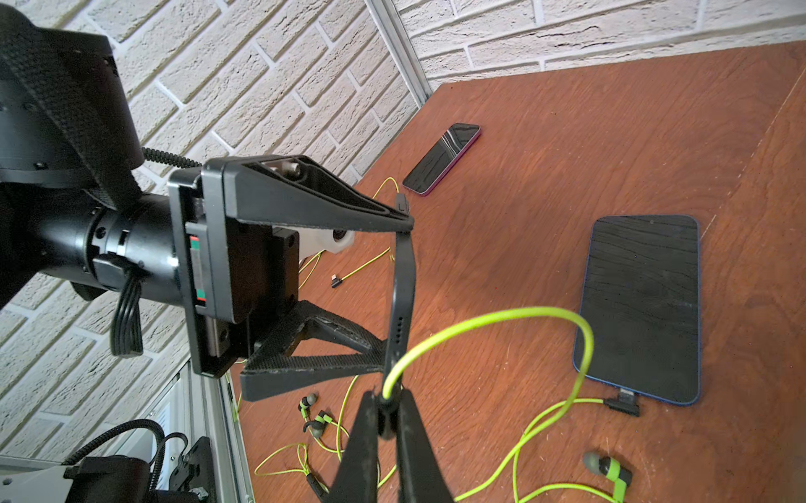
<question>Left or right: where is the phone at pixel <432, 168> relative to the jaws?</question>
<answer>Right, I think.</answer>
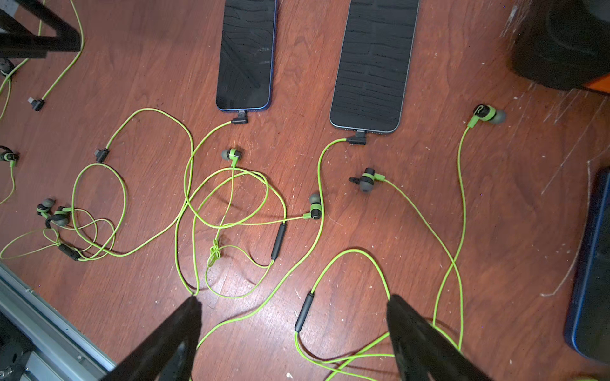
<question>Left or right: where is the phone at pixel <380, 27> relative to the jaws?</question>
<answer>Right, I think.</answer>
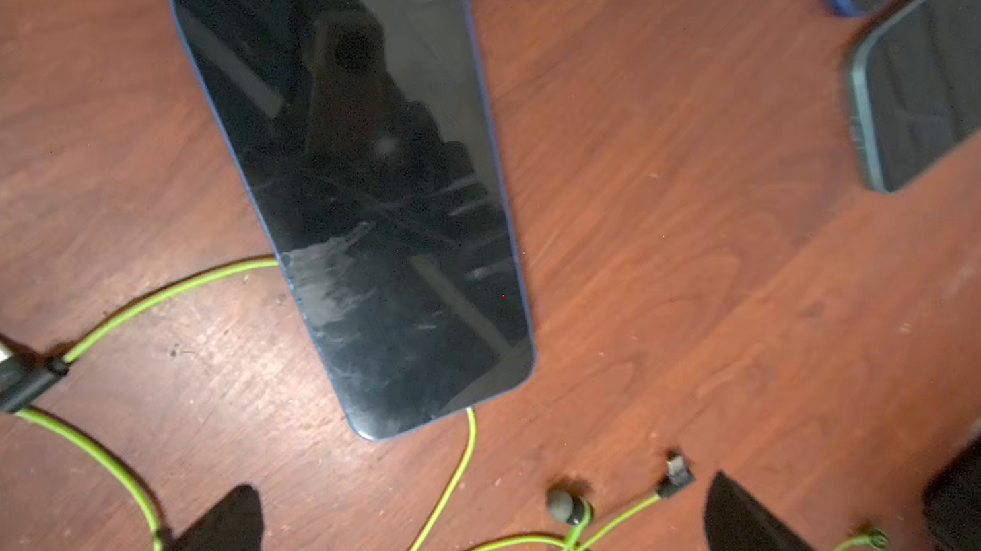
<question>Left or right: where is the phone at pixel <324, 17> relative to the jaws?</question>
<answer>Left, I think.</answer>
